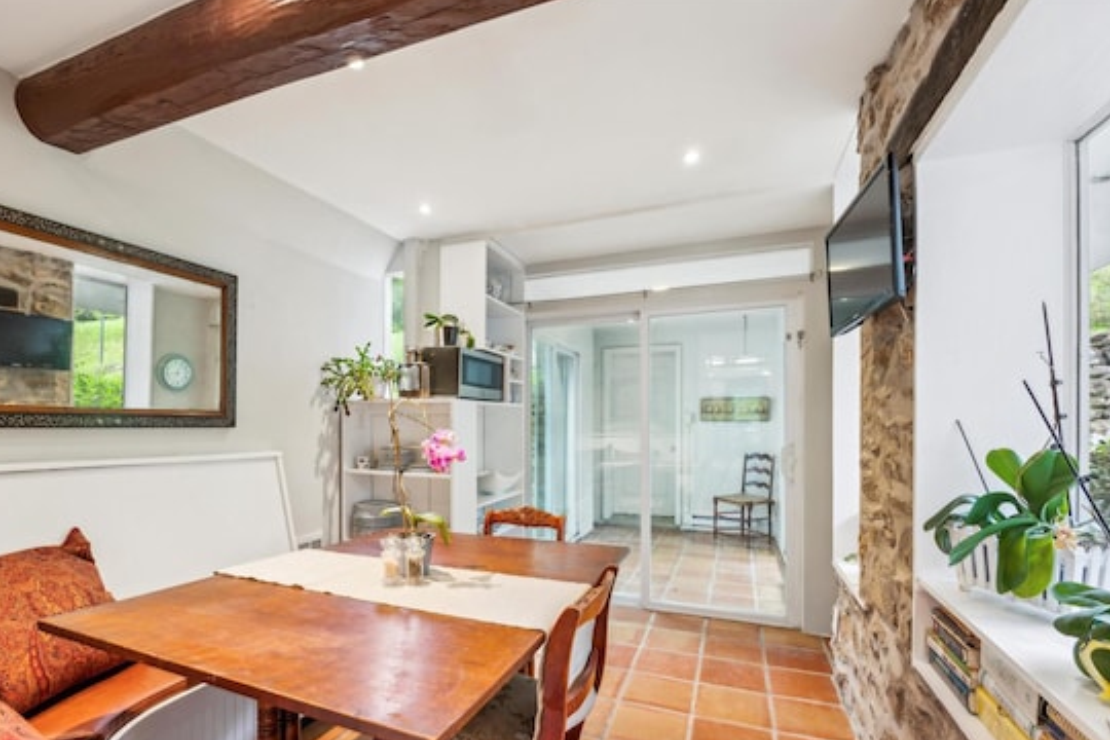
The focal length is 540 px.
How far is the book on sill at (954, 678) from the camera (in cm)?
140.3
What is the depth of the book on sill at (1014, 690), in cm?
119.1
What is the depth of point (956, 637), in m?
1.42
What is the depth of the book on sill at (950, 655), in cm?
143.8
